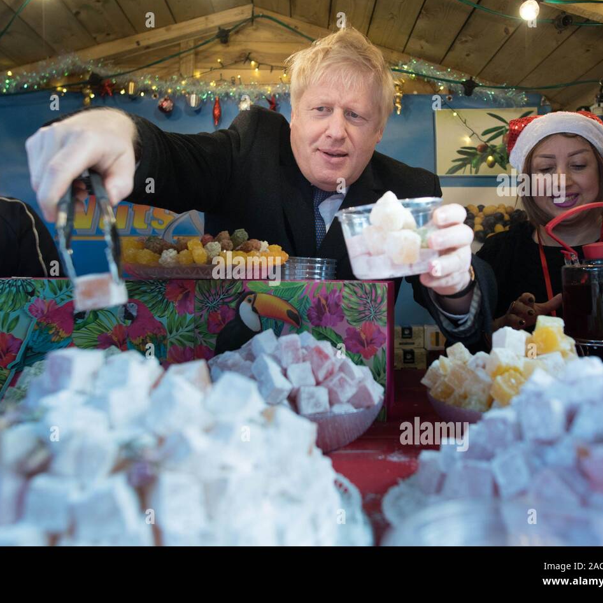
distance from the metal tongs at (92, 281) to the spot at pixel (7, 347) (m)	0.347
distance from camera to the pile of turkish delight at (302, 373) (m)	0.806
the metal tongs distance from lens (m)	0.663
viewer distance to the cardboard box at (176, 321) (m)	0.959
